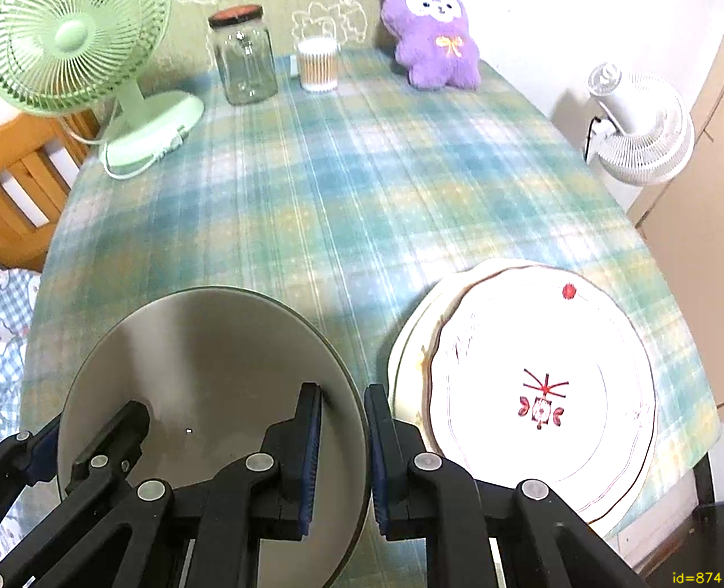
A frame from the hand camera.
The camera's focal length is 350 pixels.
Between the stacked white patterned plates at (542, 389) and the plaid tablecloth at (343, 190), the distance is 24.8 cm.
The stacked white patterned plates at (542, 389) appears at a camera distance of 21.0 cm.
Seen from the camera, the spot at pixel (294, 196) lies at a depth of 32.7 cm.
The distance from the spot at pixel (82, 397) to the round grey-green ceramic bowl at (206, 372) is 5.9 cm.
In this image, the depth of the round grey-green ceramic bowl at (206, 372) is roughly 14.3 cm.
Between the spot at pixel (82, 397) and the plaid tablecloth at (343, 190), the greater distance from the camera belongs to the plaid tablecloth at (343, 190).
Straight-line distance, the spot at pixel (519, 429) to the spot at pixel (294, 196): 27.9 cm.
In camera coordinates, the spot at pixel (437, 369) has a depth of 19.1 cm.
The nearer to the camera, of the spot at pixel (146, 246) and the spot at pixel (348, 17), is the spot at pixel (146, 246).
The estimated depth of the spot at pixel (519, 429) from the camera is 19.7 cm.
